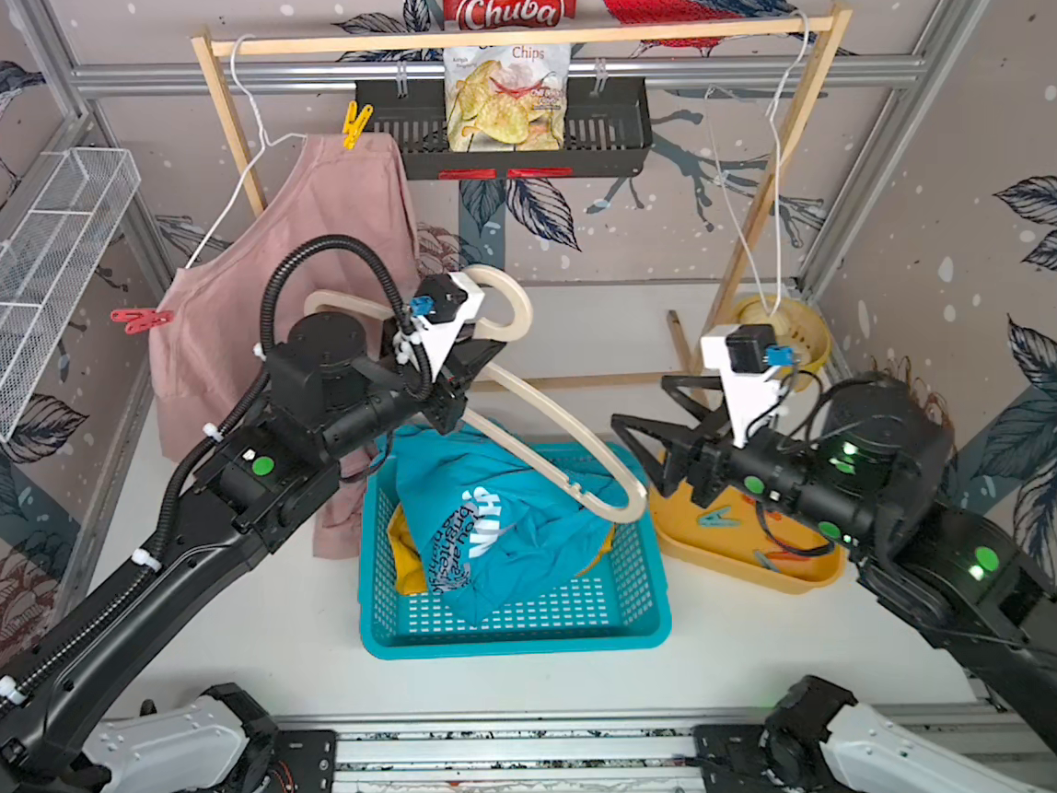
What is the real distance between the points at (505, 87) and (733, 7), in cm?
34.2
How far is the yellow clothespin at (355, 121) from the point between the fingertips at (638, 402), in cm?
45.5
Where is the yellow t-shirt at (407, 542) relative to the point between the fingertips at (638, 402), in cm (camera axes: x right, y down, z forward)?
-23.2, 20.3, 24.3
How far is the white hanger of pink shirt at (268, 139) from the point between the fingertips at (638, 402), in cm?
45.0
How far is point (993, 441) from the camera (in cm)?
86.7
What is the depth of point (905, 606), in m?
0.443
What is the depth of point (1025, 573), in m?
0.438
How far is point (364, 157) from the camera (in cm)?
81.7
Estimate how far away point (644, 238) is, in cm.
122.9
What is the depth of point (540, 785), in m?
0.741
